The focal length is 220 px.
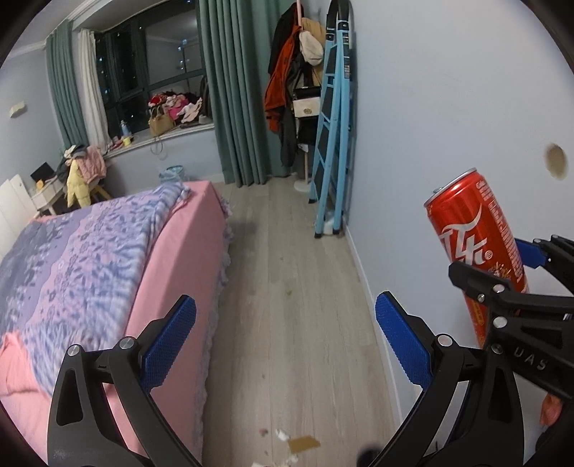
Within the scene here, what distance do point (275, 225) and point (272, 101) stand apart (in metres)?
0.845

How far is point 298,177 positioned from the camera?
1.933 m

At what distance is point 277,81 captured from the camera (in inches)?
45.44

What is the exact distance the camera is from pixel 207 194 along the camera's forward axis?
1017 mm

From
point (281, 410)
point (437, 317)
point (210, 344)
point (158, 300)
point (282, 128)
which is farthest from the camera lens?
point (282, 128)

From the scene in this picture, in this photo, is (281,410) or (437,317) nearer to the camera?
(437,317)

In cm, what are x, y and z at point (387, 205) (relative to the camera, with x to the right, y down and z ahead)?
(38.1, -10.7, 75.3)

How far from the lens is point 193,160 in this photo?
194.7 centimetres

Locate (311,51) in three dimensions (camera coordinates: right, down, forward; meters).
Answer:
(0.153, -1.065, 0.949)

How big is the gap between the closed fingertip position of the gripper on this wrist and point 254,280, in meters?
1.078

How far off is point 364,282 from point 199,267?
796mm

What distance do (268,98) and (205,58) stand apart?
62.2 centimetres

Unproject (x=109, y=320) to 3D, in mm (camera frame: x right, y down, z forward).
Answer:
(-518, 256, 457)

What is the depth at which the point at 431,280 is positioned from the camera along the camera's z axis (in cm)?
48.9

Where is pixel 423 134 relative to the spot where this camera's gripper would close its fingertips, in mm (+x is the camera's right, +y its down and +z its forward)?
(357, -289, 310)

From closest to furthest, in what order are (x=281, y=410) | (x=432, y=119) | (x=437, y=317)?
(x=432, y=119) < (x=437, y=317) < (x=281, y=410)

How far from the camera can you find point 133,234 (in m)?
0.743

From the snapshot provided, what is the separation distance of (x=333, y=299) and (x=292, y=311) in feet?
0.684

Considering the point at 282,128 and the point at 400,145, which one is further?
the point at 282,128

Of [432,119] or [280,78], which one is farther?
[280,78]

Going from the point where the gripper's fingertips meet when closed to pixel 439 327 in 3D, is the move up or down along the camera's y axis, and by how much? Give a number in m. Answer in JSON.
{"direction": "down", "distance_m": 0.207}

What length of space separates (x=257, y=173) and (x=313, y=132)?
0.665 meters

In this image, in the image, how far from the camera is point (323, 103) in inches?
41.05

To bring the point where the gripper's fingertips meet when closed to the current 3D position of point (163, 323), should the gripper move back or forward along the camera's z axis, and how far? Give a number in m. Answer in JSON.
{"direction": "back", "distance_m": 0.049}

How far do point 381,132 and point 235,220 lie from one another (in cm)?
118.2

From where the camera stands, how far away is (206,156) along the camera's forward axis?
1932 mm

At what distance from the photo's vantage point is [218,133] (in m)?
1.568
